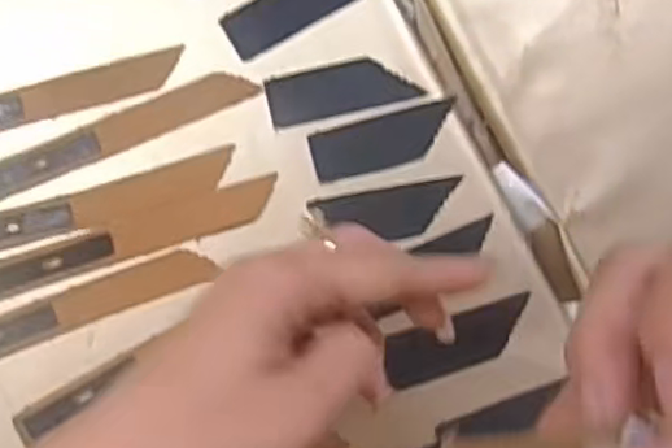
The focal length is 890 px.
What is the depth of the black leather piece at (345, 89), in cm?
38.9
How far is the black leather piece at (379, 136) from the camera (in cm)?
38.5
